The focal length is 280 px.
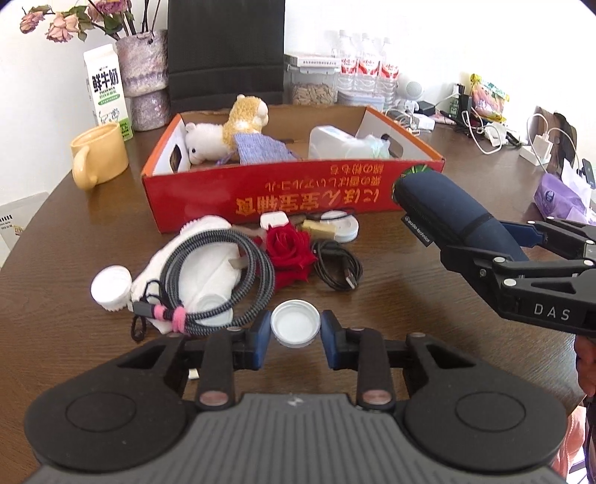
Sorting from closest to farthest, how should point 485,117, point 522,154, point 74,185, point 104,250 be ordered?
point 104,250 → point 74,185 → point 522,154 → point 485,117

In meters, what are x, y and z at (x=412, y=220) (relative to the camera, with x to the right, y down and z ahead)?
(0.091, -0.022, 0.204)

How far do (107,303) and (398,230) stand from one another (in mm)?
298

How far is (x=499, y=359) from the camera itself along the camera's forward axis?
0.176 metres

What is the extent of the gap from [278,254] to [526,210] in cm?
45.1

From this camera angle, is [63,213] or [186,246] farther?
[63,213]

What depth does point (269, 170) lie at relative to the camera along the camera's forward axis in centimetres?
24.9

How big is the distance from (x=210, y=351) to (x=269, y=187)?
202mm

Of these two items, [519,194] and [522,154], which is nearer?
[519,194]

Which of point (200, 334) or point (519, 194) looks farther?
point (519, 194)

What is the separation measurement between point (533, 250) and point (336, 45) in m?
0.631

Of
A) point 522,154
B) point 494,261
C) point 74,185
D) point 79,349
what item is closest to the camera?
point 494,261

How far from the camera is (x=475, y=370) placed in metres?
0.061

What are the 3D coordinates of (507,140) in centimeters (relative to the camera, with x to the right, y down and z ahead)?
(64.6, -33.0, 62.3)

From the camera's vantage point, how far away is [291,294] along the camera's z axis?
8.91 inches

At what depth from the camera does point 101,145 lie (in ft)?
1.078

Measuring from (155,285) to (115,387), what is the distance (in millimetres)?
159

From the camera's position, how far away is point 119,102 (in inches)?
17.61

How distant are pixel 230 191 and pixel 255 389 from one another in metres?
0.176

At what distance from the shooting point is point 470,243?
164 mm

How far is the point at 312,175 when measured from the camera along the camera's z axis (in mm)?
263

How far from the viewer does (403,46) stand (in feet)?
1.921

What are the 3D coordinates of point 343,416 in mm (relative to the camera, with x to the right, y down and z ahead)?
(10, 37, 52)
